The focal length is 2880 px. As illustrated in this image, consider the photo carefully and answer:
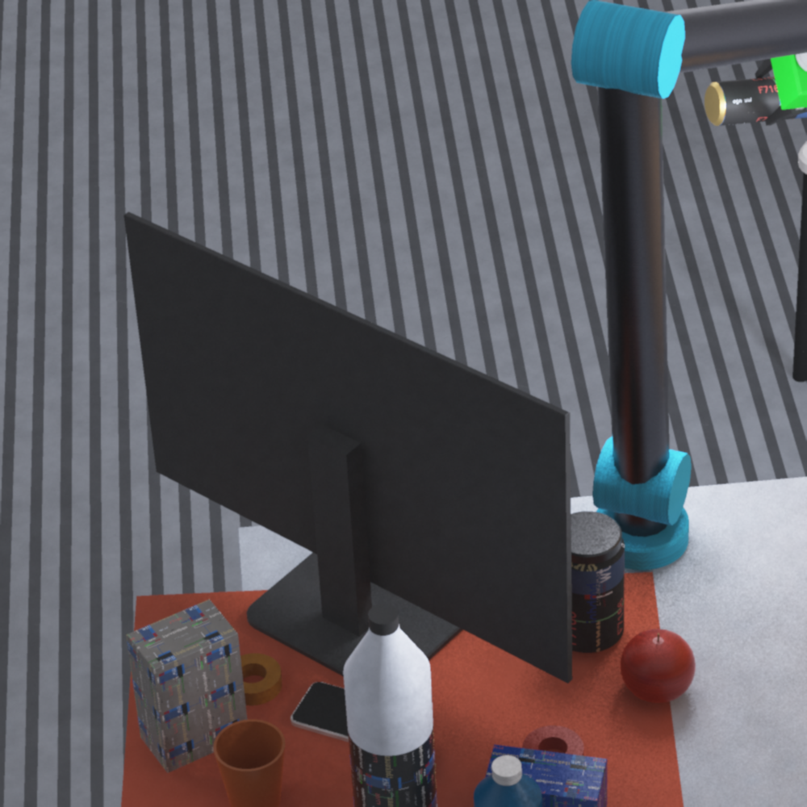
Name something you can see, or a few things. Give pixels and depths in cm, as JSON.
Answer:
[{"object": "monitor", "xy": [357, 461], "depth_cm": 313.4}, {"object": "box", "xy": [561, 775], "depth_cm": 301.7}]

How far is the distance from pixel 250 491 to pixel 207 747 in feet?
1.058

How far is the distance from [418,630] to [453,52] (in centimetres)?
277.1

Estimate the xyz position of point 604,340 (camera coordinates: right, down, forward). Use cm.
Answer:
(35.5, -11.1, 511.1)

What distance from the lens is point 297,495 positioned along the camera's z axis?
326.0 centimetres

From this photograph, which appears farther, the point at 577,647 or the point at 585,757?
the point at 577,647

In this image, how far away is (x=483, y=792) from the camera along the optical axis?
115.90 inches

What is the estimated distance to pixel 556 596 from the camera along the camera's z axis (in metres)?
3.049

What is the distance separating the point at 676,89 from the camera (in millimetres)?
5734

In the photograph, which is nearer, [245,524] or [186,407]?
[186,407]

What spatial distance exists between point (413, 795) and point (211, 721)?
10.83 inches

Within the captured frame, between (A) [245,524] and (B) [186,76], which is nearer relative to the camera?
(A) [245,524]

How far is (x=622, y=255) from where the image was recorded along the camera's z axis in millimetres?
3066

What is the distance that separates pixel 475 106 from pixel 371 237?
48.0 cm

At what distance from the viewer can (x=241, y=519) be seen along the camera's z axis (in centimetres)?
477.9

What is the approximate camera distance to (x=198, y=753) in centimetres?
315.0

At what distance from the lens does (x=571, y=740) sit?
3127mm

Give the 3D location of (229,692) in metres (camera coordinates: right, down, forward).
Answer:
(-0.188, 0.312, 3.123)
